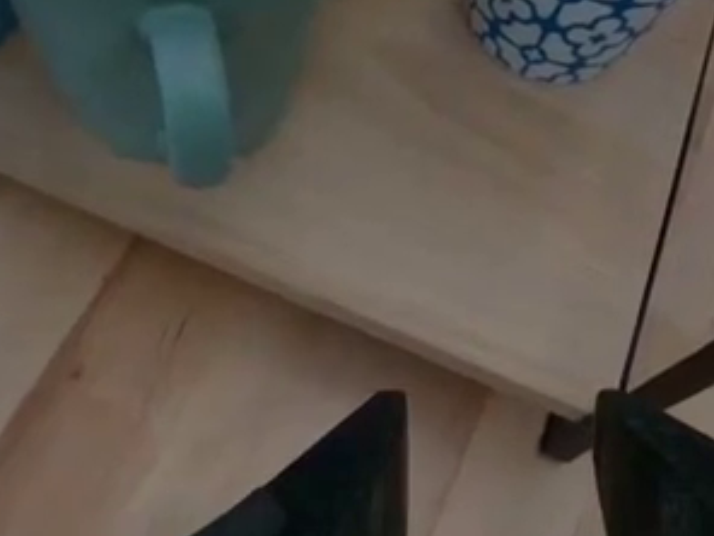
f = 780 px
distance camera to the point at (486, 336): 24 centimetres.
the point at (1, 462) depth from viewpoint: 25 centimetres.
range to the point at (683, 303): 31 centimetres.
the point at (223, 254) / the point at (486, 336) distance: 8 centimetres.
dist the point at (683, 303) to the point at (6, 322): 25 centimetres.
